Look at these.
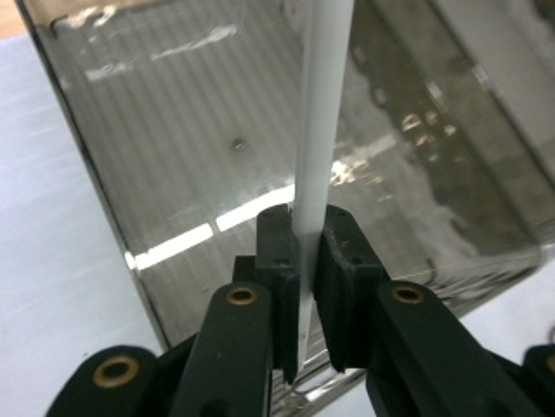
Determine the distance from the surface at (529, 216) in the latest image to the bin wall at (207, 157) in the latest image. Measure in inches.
6.9 inches
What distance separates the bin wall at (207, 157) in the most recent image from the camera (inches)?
8.9 inches
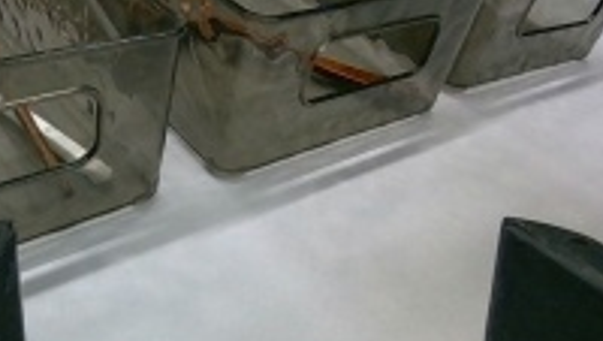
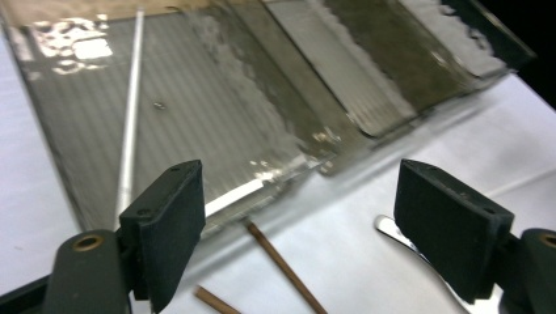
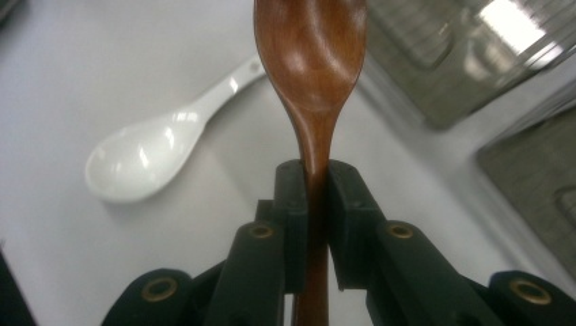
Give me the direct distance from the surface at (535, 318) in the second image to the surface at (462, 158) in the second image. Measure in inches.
10.3 inches
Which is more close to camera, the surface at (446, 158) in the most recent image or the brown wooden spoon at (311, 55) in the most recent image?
the brown wooden spoon at (311, 55) in the most recent image
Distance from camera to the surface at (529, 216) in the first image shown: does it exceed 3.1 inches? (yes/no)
yes
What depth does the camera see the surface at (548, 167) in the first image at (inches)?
10.6 inches
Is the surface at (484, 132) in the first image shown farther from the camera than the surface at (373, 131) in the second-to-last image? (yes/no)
no
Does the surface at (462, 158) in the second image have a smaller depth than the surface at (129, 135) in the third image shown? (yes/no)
no
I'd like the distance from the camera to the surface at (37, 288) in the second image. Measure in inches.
8.3 inches
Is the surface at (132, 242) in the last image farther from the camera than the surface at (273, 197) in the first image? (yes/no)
no
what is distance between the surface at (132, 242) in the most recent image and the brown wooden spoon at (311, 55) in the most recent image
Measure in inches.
5.9 inches
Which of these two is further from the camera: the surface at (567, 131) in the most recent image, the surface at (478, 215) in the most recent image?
the surface at (478, 215) in the most recent image
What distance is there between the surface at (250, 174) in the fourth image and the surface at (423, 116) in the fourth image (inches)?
4.7 inches
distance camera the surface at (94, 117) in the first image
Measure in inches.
8.8 inches
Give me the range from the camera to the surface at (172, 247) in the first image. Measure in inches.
8.2 inches
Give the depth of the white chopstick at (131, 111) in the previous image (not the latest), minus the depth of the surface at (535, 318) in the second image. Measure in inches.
6.0 inches
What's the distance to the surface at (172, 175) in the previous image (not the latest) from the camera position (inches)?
3.4 inches
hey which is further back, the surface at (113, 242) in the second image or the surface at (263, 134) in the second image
the surface at (263, 134) in the second image
